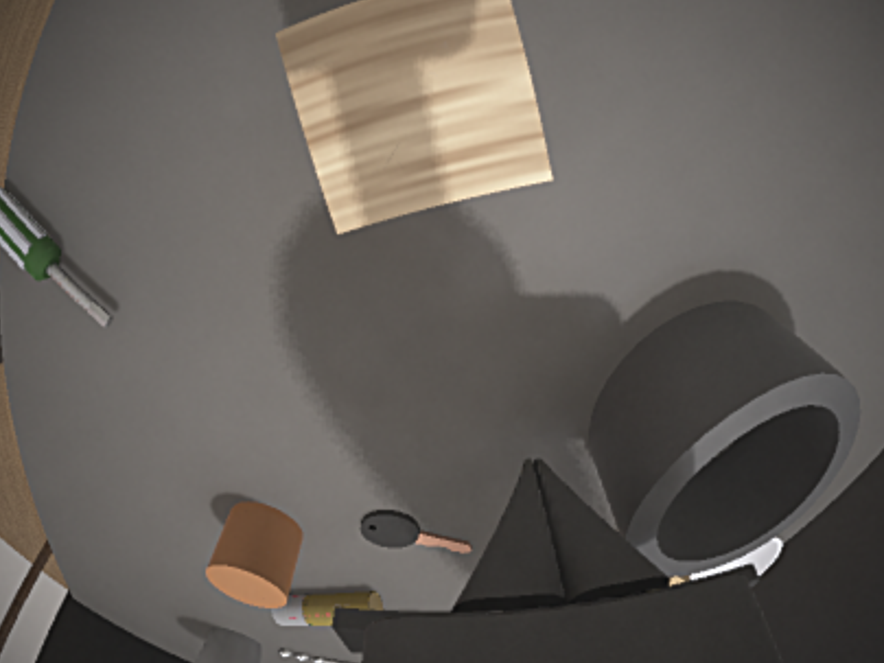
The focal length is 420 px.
How would you describe where the screwdriver seen at (33, 248) is, relative to the fingers, on all three gripper axes? Answer: left by 17.9 cm; up by 8.4 cm; forward by 0.9 cm
Which way is the battery, left or right of the gripper jaws? Answer: left
Operator check: the cylinder left or right of TCP? Answer: left
how far is the cube seen at (416, 99) off the gripper centerline, left or right? Answer: left by 3.1 cm
How much lateral travel brings the tool tip in line with the roll of tape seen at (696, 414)? Answer: right by 3.9 cm
How far is the battery beyond where the jaws currently end, along the gripper axis? Answer: 0.6 cm
Teleop check: in the wrist view, should I jog up or down to line up with the battery, and how far? Answer: down by 13.4 cm
how much the gripper must go left-right, up-down and front-back for touching the key? Answer: left by 4.9 cm; down by 6.3 cm; forward by 1.8 cm
